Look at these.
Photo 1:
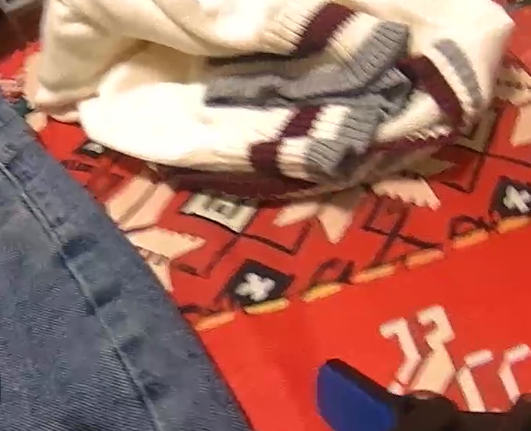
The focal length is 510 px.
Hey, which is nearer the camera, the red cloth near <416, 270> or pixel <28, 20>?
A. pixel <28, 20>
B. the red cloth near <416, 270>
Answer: B
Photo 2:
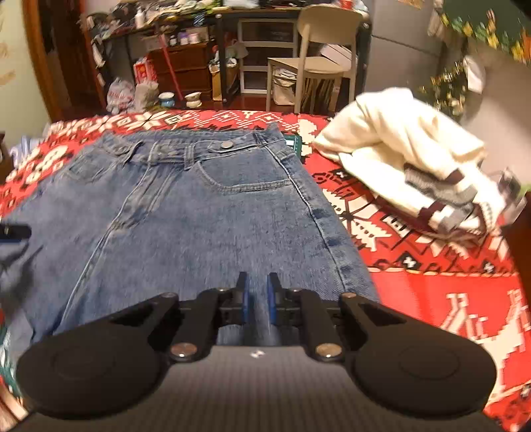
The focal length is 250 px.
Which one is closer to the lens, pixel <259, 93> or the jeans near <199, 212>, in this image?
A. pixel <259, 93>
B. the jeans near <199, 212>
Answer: B
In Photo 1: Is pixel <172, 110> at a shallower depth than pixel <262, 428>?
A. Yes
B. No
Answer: B
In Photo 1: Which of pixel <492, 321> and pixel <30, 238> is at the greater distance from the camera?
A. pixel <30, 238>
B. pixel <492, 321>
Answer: A
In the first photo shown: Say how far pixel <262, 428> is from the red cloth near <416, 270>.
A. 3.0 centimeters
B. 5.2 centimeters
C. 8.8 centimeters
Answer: C
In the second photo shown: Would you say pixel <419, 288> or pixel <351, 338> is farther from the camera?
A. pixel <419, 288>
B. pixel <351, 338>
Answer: A
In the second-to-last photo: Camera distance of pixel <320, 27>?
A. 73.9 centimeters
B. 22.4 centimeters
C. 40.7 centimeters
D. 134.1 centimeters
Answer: B
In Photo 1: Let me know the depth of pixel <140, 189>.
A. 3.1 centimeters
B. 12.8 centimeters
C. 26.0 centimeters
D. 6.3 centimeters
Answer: C
